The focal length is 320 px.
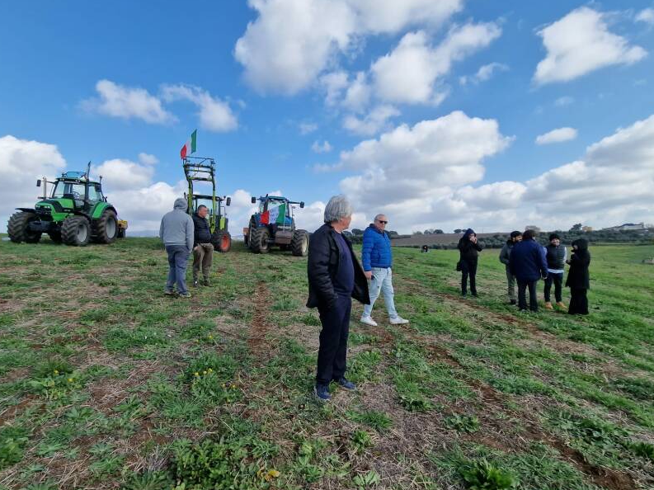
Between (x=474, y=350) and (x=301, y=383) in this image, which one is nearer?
(x=301, y=383)

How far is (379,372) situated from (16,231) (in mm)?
17817

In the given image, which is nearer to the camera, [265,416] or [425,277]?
[265,416]

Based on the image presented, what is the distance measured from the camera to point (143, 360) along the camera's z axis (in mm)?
3948

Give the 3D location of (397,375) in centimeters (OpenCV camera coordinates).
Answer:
(90, 174, 414)

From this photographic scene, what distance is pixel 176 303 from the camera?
6.58 meters

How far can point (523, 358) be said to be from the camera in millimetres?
5171

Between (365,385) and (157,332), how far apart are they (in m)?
3.36

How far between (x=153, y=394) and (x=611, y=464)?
4.30 meters

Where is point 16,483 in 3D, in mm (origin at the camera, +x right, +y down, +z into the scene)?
(-2171, 1668, 1955)

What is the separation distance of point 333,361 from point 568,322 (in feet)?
22.0

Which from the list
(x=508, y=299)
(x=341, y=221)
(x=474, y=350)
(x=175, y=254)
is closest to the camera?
(x=341, y=221)

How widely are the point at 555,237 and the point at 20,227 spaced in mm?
20974

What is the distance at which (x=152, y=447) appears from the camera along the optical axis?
7.96 feet

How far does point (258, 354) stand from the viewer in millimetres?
4477

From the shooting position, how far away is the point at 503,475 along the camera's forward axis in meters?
2.41

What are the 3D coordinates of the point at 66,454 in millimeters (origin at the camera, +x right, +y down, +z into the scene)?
(-2055, 1656, 2246)

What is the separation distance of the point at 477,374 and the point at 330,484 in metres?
2.98

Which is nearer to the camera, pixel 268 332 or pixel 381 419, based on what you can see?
pixel 381 419

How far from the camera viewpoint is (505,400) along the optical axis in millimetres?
3765

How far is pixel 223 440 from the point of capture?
8.45 ft

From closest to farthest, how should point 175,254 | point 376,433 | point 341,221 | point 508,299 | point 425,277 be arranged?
point 376,433
point 341,221
point 175,254
point 508,299
point 425,277

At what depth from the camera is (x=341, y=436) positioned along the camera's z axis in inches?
112
